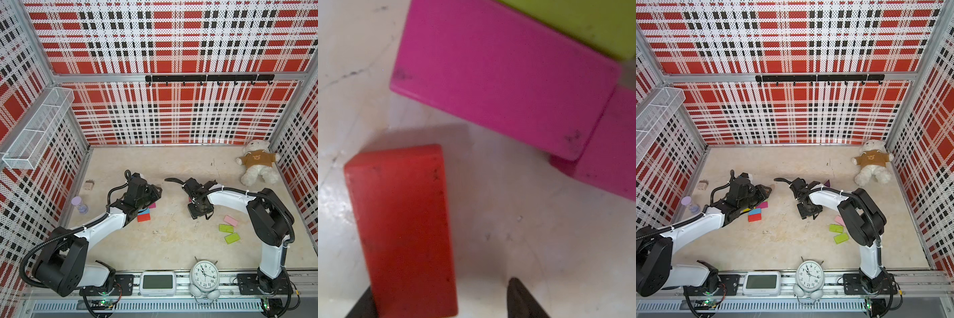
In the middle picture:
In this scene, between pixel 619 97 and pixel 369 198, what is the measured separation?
8.0cm

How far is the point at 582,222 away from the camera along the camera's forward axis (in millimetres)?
105

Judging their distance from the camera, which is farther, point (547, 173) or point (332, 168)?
point (547, 173)

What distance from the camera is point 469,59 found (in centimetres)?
6.2

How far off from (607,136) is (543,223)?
4.1cm

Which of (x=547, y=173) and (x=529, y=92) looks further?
(x=547, y=173)

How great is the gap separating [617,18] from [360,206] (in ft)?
0.29

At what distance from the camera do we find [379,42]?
6.8 centimetres

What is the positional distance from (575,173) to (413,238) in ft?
0.18

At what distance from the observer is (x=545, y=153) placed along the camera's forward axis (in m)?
0.09

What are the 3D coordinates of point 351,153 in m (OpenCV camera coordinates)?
(-0.044, -0.002, 0.074)

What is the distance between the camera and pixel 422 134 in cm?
7.8

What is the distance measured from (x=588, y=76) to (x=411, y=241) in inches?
2.80

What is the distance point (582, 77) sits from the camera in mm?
71

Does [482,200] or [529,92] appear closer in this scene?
[529,92]

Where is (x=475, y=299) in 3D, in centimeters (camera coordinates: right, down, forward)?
(-0.1, 6.0, 10.3)

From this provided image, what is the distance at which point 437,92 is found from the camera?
6.2cm

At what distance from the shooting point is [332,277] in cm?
8.3

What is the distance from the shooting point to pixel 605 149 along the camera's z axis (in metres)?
0.08

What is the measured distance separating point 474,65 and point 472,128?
0.02 meters

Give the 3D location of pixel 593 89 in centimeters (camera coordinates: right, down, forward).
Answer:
(3.3, -1.8, 7.3)
